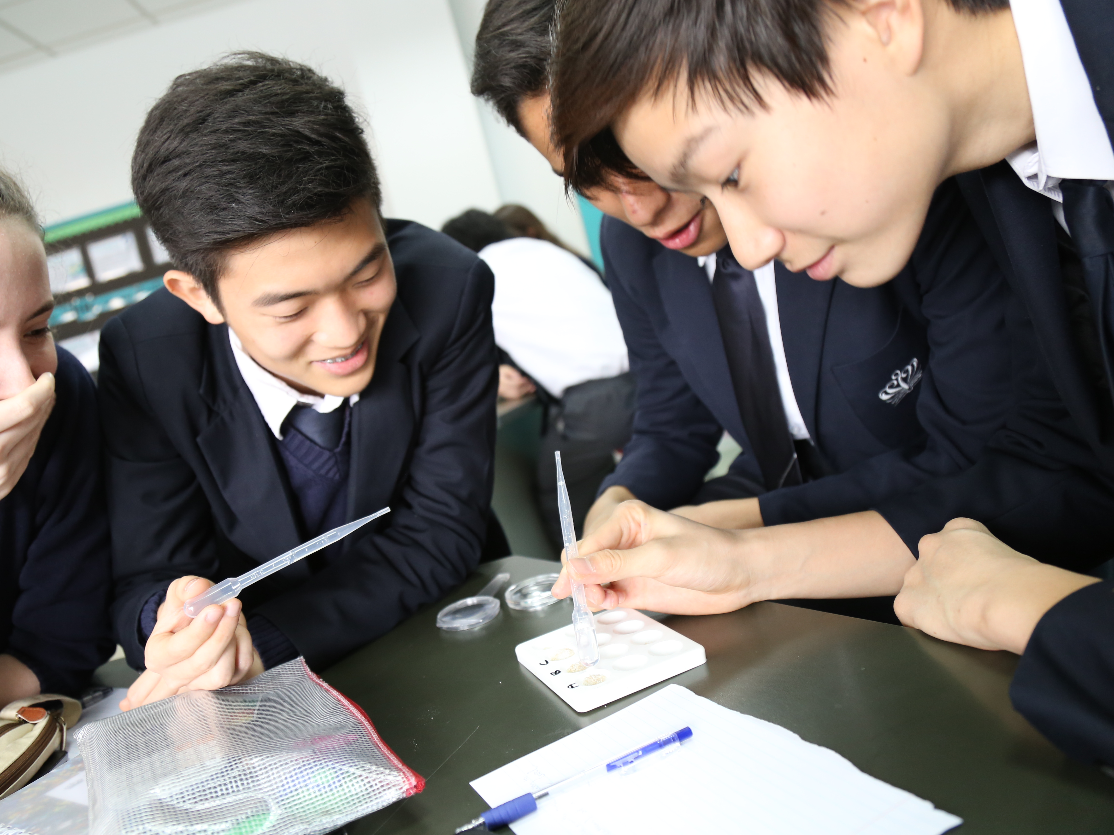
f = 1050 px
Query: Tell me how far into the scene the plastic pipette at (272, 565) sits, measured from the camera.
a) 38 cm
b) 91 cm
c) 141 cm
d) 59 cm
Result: d) 59 cm
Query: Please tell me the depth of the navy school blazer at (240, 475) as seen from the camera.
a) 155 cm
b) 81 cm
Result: b) 81 cm
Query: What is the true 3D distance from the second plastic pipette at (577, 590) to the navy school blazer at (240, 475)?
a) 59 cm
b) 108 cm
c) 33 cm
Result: c) 33 cm
